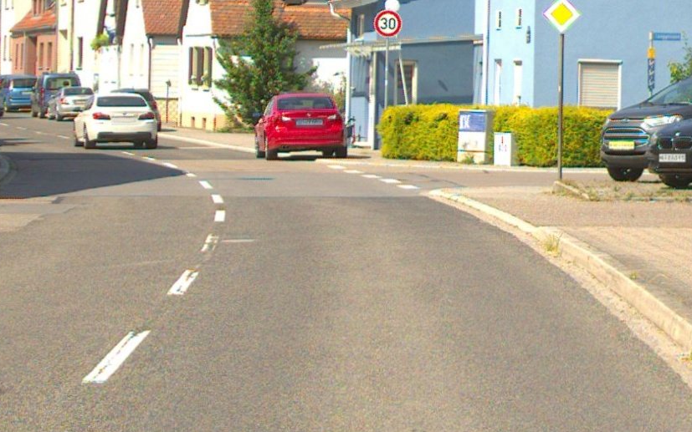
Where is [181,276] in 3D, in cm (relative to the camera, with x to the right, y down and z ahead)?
(-129, 47, 2247)

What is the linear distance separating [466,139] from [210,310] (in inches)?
1614

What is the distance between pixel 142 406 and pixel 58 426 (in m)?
0.83

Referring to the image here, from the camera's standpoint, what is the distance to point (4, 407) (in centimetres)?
1346

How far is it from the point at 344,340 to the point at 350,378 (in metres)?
2.04

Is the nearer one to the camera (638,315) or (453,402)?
(453,402)

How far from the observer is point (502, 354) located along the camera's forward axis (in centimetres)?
1595

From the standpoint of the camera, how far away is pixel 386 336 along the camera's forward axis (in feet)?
55.9

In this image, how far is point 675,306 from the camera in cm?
1862

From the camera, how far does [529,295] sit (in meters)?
20.4

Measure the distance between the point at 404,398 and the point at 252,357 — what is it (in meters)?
2.21

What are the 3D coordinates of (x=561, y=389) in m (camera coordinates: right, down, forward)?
(1.07, 0.86, 14.25)

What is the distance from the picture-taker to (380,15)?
3006 inches

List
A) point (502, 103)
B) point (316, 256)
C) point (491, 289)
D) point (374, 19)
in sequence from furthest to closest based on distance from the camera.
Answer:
point (374, 19)
point (502, 103)
point (316, 256)
point (491, 289)

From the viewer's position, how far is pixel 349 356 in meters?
15.9

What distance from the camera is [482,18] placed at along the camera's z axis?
2842 inches

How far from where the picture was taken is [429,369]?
15.3m

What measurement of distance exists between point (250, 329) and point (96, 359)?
211 cm

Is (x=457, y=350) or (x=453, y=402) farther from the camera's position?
(x=457, y=350)

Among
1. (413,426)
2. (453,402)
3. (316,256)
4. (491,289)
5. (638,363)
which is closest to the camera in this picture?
(413,426)

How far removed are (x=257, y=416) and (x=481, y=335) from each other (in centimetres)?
428

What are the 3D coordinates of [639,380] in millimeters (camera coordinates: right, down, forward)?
(1498, 838, 14619)

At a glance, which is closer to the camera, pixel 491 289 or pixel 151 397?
pixel 151 397
